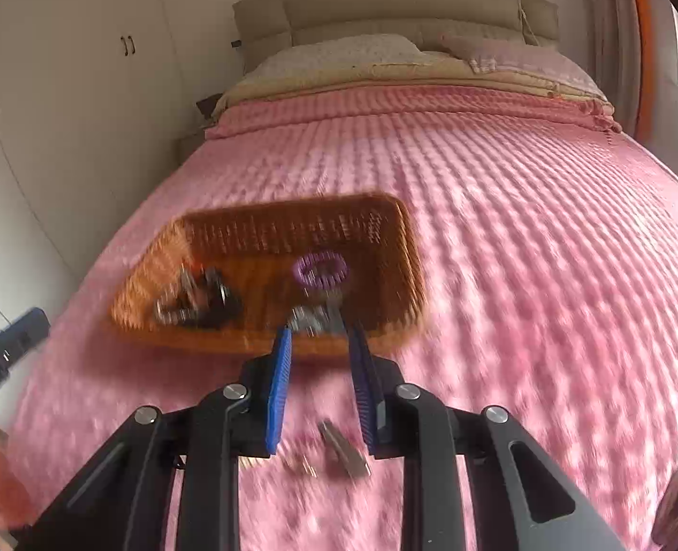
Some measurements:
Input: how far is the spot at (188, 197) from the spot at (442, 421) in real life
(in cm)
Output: As the crow flies, the spot at (442, 421) to the spot at (188, 197) is 58.4 centimeters.
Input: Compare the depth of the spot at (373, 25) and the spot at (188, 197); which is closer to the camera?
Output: Of the spot at (373, 25) and the spot at (188, 197), the lower depth value goes to the spot at (188, 197).
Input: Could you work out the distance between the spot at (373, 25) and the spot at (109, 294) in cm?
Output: From the spot at (373, 25) to the spot at (109, 294) it is 158.9 centimeters.
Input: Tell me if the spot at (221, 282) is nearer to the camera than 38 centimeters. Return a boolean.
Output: True
